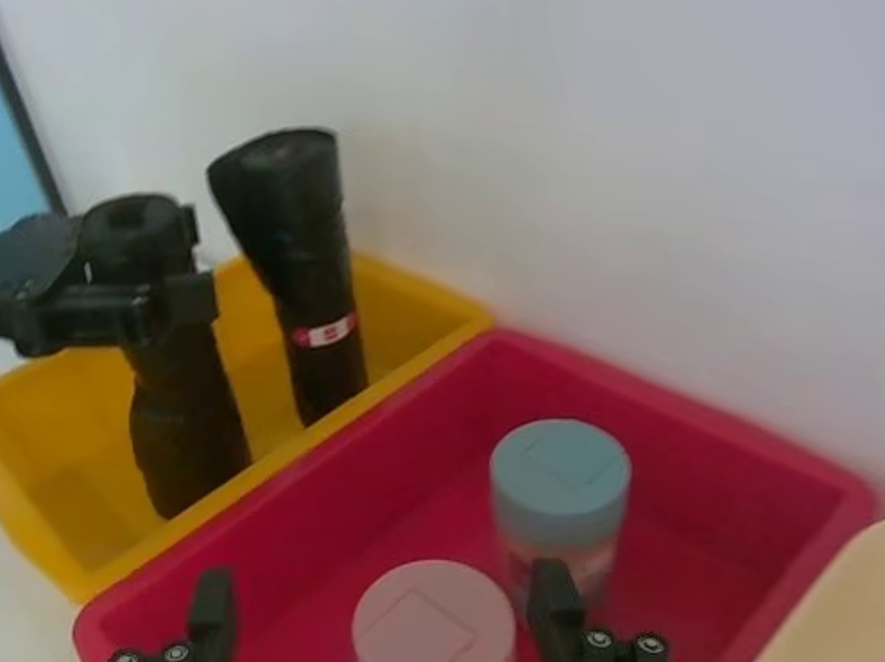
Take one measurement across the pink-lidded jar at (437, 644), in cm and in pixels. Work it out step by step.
True size ~ 4.7 cm
Endpoints: (353, 641), (514, 648)
Size in the image = sqrt((514 - 353)**2 + (648 - 641)**2) = 161 px
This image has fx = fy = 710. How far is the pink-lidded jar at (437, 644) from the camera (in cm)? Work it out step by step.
Depth = focal length * true size / size in the image = 710 * 4.7 / 161 = 20.7 cm
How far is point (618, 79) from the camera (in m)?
0.251
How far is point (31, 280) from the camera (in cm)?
26.0
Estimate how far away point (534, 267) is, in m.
0.333
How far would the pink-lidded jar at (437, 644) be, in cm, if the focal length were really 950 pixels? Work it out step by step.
Depth = focal length * true size / size in the image = 950 * 4.7 / 161 = 27.7 cm
